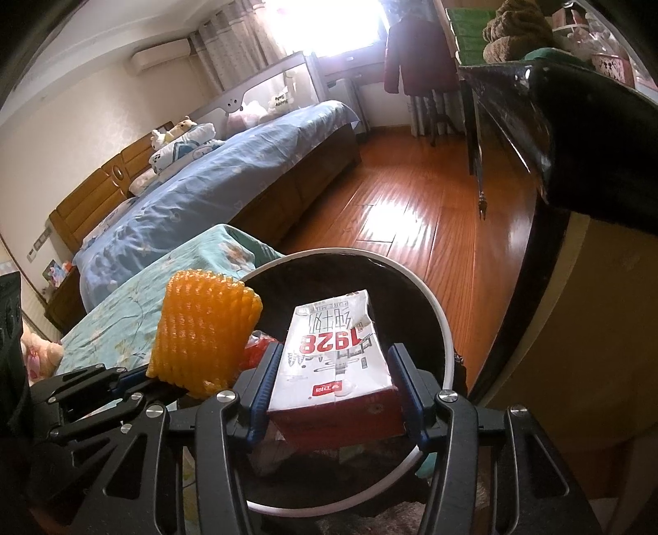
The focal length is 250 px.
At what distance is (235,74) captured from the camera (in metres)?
2.068

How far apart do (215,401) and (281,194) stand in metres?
1.123

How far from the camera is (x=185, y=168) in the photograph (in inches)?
56.09

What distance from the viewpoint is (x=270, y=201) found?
3.405ft

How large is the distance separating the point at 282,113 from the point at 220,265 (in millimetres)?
1841

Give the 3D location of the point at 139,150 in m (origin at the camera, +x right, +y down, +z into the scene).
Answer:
(-2.071, -1.414, 1.825)

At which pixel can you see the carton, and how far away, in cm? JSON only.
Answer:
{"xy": [335, 357], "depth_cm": 10.1}

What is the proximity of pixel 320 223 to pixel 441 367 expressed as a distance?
3.946ft

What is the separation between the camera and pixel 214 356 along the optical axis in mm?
125

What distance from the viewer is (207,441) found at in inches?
2.09

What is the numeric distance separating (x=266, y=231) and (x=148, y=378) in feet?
3.289

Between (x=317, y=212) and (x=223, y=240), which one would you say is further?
(x=317, y=212)

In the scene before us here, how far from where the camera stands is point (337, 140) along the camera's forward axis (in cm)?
140.3

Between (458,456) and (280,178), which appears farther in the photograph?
(280,178)

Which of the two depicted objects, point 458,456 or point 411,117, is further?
point 411,117

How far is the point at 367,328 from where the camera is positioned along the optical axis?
0.110m

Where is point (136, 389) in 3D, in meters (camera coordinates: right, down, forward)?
(-0.112, 0.060, 0.102)

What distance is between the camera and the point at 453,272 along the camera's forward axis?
0.795 meters
